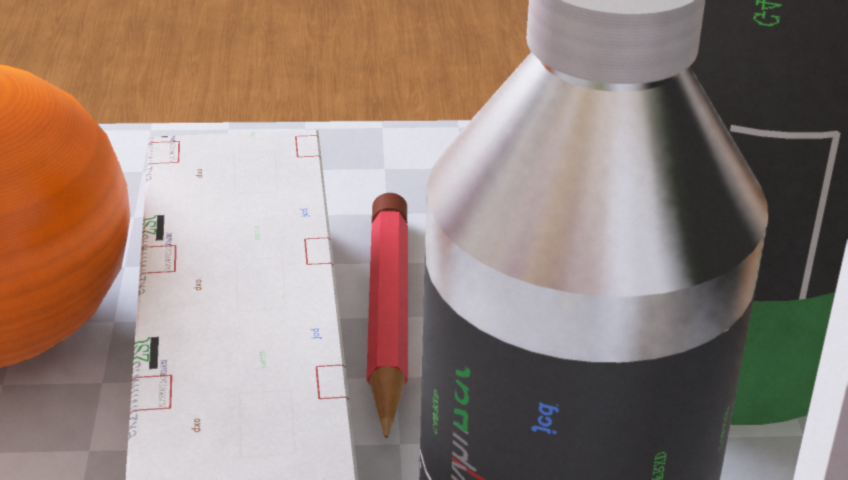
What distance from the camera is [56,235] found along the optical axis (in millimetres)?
355

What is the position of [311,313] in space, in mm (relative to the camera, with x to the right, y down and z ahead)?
(-27, 18, 355)

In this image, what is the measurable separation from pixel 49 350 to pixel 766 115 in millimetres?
198

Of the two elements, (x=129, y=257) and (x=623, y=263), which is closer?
(x=623, y=263)

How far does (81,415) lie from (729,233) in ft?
0.618

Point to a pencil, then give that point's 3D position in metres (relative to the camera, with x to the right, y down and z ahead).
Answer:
(388,306), at (-0.010, 0.018, 0.399)

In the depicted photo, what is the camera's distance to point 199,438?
31.9 cm

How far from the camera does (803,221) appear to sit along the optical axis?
0.342m

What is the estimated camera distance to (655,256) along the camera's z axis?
0.830 ft

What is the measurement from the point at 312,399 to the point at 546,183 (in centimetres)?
9.9

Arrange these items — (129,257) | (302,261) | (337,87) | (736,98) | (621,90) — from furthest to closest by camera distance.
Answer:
(337,87), (129,257), (302,261), (736,98), (621,90)

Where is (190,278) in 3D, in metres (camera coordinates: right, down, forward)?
(-0.058, 0.010, 0.366)

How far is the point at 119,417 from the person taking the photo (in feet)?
1.234

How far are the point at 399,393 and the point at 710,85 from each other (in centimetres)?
11.2

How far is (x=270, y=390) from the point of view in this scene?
332 mm

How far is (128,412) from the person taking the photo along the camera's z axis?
0.378 meters

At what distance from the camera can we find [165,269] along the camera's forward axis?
1.210ft

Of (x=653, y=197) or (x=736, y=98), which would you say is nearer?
(x=653, y=197)
